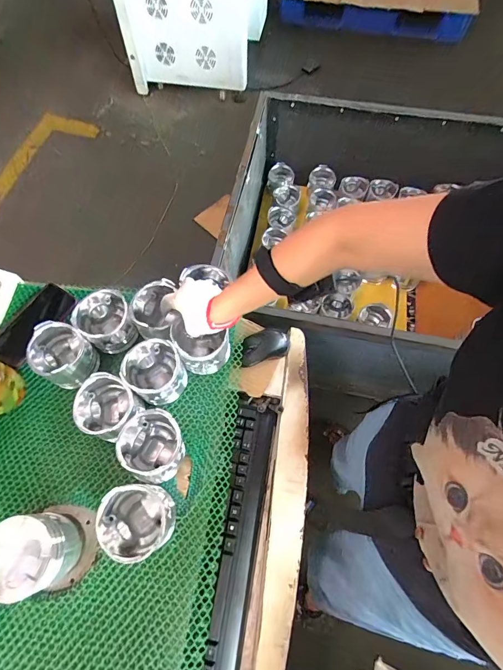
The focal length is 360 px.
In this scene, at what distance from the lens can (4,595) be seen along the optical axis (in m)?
0.403

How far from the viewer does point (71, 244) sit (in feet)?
6.949

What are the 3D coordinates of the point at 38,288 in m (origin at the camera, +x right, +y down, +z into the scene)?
(-0.422, -0.092, 0.703)

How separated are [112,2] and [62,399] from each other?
207.4 centimetres

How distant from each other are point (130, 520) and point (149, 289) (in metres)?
0.359

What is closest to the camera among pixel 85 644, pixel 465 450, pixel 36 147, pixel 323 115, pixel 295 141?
pixel 465 450

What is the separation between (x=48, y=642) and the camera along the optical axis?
471 mm

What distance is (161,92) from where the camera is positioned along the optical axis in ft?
6.787

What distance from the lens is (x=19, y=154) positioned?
1.809m

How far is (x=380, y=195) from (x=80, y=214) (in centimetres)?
166.3

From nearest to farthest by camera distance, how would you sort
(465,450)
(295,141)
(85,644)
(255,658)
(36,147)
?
(465,450), (85,644), (255,658), (295,141), (36,147)

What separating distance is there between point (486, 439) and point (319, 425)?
3.502ft

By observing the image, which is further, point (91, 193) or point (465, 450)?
point (91, 193)

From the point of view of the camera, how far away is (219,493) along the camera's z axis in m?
0.568

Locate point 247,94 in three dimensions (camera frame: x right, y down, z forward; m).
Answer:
(-0.028, -1.329, 2.007)

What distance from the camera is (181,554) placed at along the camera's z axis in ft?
1.711

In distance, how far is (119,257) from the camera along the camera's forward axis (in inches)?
88.82

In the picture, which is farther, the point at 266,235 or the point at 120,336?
the point at 266,235

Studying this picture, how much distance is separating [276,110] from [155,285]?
0.794 metres

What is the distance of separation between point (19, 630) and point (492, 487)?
1.965 ft

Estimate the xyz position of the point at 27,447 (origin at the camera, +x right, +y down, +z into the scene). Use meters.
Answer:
(-0.360, 0.180, 0.569)

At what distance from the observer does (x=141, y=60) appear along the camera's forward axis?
1.929 metres

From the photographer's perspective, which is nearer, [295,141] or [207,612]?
[207,612]
